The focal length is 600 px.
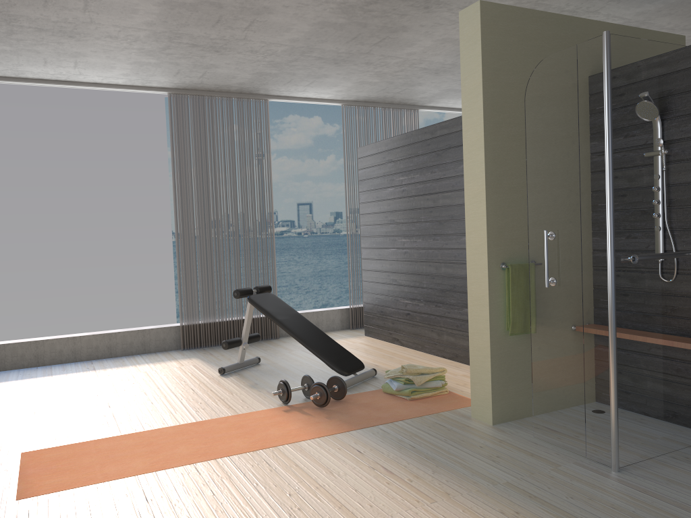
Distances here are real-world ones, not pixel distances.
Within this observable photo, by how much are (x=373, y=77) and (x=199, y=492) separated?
453cm

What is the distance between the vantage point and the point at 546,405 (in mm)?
3228

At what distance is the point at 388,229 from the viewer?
20.6 feet

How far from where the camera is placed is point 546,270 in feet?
10.2

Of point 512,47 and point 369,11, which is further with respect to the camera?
point 369,11

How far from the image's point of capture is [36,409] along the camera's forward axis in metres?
4.34

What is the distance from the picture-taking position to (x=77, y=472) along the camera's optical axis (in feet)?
10.2

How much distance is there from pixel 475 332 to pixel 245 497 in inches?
67.0

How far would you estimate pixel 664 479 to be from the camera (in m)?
2.76

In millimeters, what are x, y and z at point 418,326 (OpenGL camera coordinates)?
(711, -658, -5866)

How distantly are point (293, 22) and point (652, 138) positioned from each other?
8.83 feet

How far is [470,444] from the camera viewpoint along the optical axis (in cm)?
329

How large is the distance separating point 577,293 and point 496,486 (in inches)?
40.2

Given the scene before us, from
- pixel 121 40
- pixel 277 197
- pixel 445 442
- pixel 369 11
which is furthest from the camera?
pixel 277 197

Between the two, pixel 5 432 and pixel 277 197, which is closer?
pixel 5 432

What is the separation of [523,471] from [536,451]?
291 millimetres

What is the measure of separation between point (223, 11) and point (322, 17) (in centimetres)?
72

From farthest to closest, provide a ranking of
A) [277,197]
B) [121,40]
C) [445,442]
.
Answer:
1. [277,197]
2. [121,40]
3. [445,442]

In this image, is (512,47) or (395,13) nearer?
(512,47)

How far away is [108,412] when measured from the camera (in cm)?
420

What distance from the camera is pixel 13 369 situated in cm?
576

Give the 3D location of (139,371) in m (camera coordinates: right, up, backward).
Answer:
(-1.89, -1.03, -5.48)

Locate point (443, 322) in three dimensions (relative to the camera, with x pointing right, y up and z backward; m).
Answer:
(0.89, -0.58, -5.49)
